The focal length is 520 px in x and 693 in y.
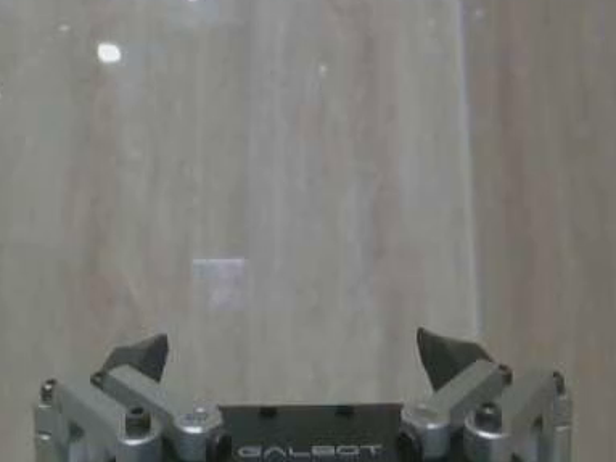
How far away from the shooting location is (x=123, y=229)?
0.340 m

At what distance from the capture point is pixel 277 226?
365 mm

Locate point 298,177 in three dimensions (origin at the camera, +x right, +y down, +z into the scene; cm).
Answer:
(-0.7, -2.8, 37.3)

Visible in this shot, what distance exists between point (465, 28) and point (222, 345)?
0.260 metres

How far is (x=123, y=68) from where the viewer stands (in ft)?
1.153

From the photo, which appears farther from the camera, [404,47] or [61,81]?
[404,47]

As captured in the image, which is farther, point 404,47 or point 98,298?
point 404,47

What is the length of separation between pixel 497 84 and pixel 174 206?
242 millimetres

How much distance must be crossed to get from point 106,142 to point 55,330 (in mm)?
98

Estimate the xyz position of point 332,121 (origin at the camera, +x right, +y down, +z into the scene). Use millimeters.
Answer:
(18, -60, 384)

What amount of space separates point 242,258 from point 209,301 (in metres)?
0.031

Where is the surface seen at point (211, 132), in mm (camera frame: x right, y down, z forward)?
(-68, -52, 362)

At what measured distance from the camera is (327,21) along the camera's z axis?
1.287 feet

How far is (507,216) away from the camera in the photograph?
1.228 ft

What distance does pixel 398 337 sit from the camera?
14.50 inches

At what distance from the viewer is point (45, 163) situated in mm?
331

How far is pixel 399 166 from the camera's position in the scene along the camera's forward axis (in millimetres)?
389

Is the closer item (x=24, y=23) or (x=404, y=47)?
(x=24, y=23)

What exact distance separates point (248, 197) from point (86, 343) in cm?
12.9

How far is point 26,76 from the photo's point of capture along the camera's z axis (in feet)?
1.096

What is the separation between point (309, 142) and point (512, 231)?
5.88 inches
